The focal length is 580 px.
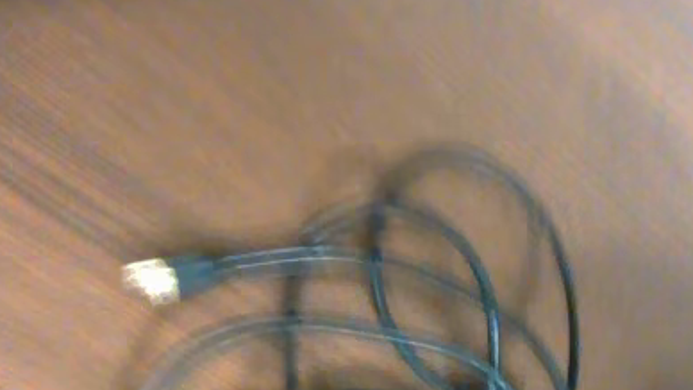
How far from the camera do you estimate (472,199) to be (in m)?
0.31

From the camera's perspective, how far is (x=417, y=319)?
0.28m

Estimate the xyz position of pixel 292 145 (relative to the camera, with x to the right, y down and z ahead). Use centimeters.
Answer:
(-2.6, -2.3, 28.0)

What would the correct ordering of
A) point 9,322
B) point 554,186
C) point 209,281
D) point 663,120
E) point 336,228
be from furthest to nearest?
1. point 663,120
2. point 554,186
3. point 336,228
4. point 209,281
5. point 9,322

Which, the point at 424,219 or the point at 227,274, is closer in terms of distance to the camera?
the point at 227,274

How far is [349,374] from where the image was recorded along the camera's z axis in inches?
10.31

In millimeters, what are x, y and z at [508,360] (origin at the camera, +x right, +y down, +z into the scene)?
(84, 86, 295)

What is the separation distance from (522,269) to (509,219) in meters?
0.03

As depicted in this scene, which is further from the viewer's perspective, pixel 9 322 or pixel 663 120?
pixel 663 120

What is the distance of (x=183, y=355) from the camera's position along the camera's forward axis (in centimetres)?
23.8

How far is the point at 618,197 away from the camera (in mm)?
351

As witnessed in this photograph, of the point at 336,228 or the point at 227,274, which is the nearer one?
the point at 227,274

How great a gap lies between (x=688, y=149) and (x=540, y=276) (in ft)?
0.52

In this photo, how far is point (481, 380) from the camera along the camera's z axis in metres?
0.28

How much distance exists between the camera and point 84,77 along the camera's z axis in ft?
0.83

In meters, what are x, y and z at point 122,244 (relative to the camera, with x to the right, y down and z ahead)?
(-0.093, 0.021, 0.241)

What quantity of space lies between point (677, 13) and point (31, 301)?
0.44 m

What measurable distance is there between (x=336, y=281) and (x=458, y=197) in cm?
8.3

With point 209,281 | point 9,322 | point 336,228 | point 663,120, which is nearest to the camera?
point 9,322

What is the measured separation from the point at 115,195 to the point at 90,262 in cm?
2.9

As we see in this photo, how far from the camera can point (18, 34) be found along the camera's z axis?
247 mm

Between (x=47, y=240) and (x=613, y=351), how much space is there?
29.4 centimetres

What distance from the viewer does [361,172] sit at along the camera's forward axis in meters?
0.29
